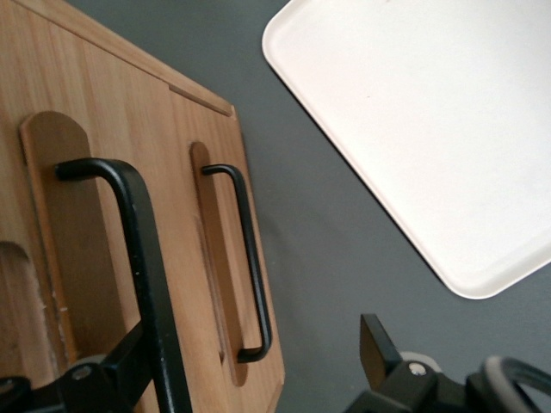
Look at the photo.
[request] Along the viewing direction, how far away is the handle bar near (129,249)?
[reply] 0.122 m
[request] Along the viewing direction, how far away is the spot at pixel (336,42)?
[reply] 0.363 m
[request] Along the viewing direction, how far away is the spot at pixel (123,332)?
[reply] 0.152 m
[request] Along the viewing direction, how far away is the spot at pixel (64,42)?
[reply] 0.153 m
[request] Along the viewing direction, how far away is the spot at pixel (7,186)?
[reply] 0.116 m
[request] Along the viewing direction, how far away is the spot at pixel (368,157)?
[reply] 0.368 m
